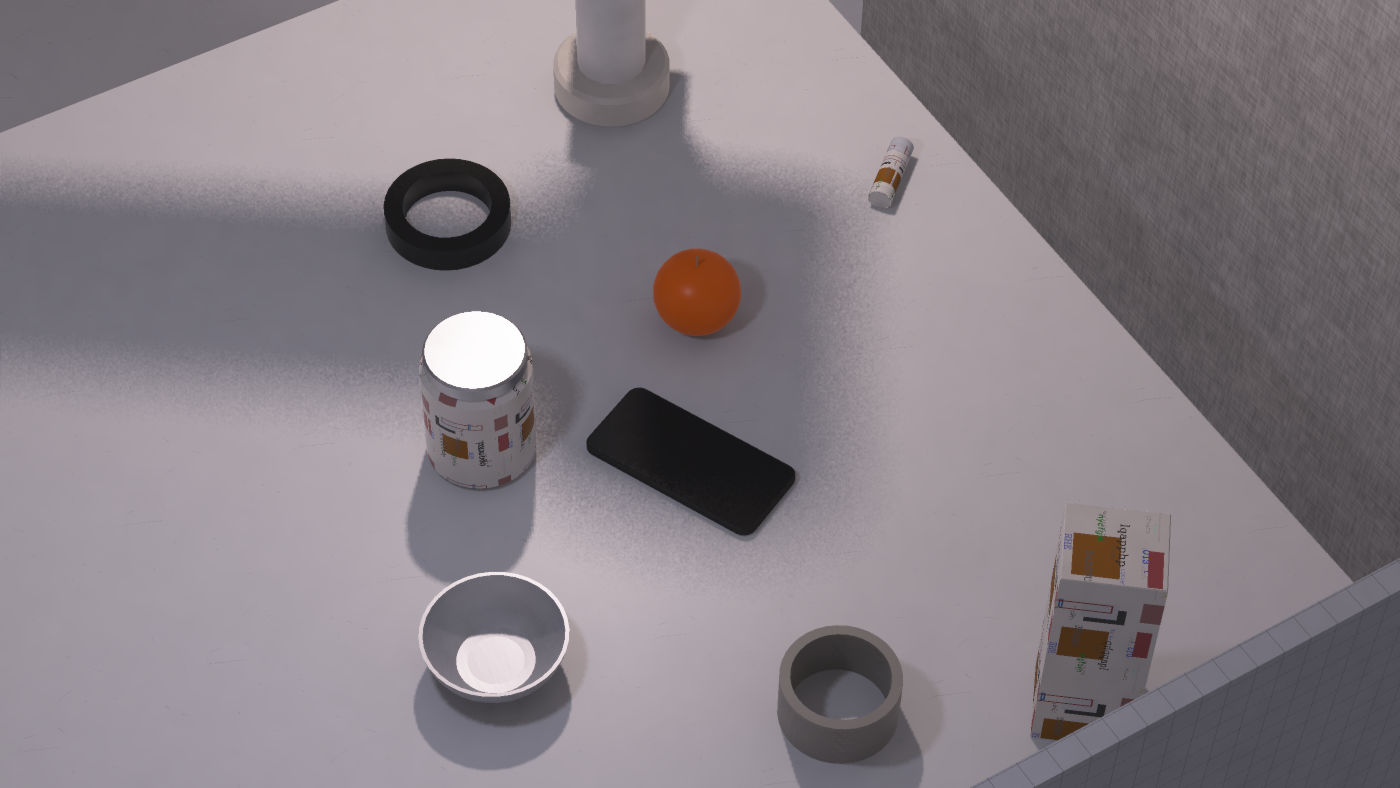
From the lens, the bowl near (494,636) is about 7.4 feet away.
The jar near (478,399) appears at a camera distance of 7.4 feet.
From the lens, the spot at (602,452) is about 7.7 feet away.
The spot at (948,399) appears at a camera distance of 7.9 feet.
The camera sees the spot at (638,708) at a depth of 7.3 feet.
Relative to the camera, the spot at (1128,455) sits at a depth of 7.8 feet.
